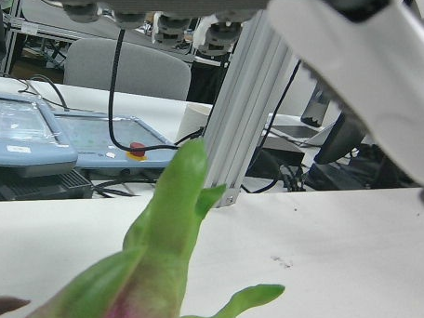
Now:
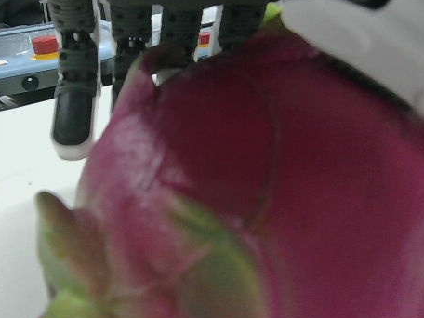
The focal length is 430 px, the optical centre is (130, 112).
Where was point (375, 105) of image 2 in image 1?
out of view
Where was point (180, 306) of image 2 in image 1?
out of view
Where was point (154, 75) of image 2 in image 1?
out of view
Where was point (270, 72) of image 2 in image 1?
out of view
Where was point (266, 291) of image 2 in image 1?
out of view
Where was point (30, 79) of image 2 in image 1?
out of view
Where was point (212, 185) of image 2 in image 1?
out of view
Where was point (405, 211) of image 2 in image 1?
out of view
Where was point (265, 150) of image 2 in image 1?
out of view
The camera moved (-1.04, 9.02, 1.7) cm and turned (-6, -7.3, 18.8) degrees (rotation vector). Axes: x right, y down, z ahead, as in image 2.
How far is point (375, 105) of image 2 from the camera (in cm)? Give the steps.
Match in image 1: out of view, so can't triangulate
Depth ≈ 9.2 cm
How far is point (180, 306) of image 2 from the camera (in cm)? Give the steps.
Match in image 1: out of view, so can't triangulate
Depth ≈ 8.7 cm
